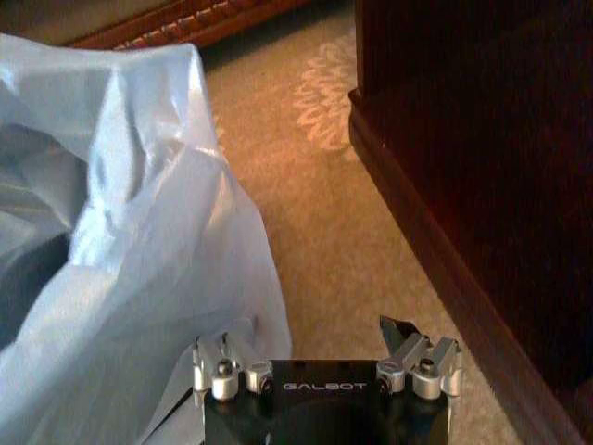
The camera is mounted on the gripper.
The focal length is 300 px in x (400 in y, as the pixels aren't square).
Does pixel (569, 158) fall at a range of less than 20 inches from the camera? yes
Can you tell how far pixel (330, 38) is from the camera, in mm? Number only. 773
